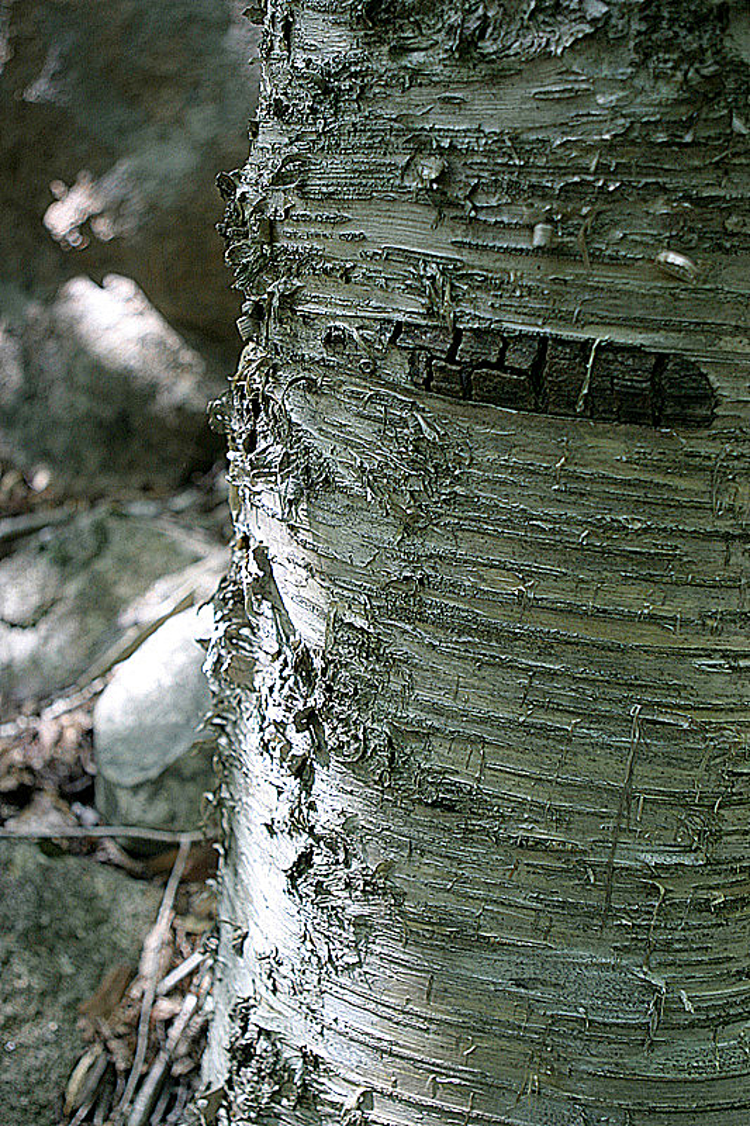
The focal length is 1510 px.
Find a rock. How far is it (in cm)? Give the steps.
Pixel: (156, 731)
Edges: (140, 824), (176, 615)
Span in pixels = √((176 − 140)² + (824 − 615)²) = 212 px
Physical span ≈ 18.0 cm
Distance = focal length × physical span ÷ span in pixels = 1510 × 18.0 ÷ 212 = 128.2 cm
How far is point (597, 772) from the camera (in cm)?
76.2
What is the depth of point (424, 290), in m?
0.748
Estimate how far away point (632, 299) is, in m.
0.724
